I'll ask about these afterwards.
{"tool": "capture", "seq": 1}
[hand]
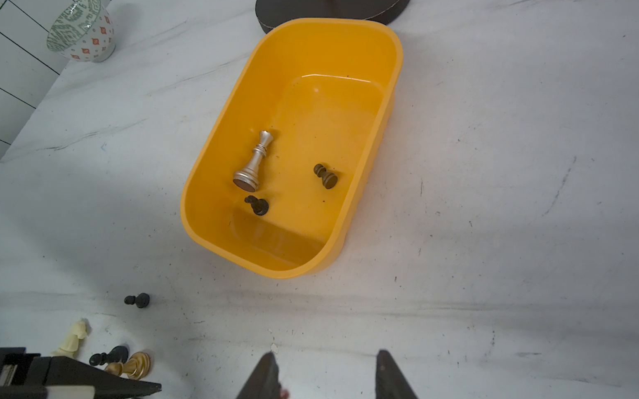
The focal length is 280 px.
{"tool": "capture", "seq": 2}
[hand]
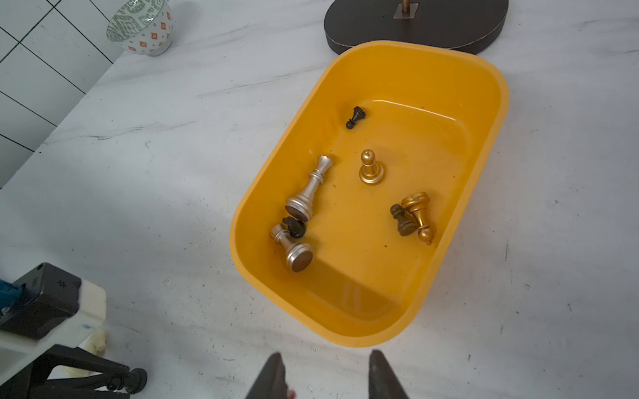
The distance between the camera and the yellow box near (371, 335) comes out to 17.2 cm.
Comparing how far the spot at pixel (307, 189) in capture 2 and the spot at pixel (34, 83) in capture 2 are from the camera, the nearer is the spot at pixel (307, 189) in capture 2.
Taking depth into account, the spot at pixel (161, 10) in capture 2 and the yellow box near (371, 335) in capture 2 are 56.1 cm apart.
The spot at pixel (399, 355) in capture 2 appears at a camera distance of 21.8 cm.
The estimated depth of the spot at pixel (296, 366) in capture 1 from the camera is 24.5 cm.
